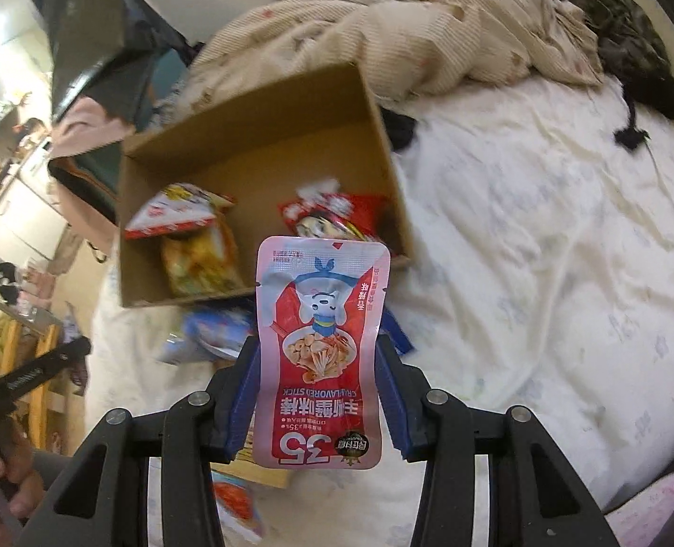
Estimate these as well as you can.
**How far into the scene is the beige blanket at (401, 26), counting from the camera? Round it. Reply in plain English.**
Close to 31 centimetres.

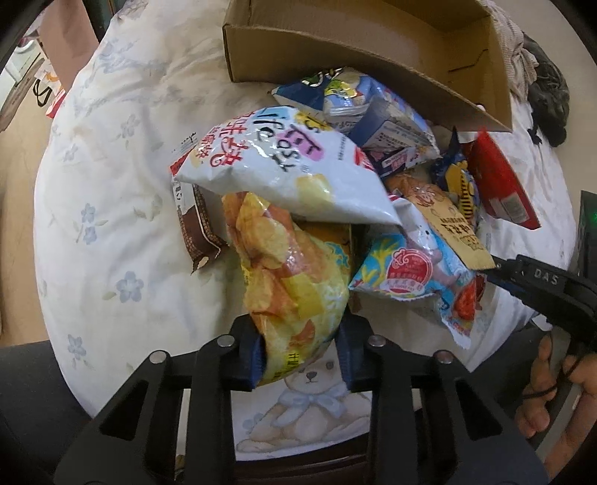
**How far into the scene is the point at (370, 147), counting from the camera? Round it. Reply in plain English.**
Close to 15 centimetres.

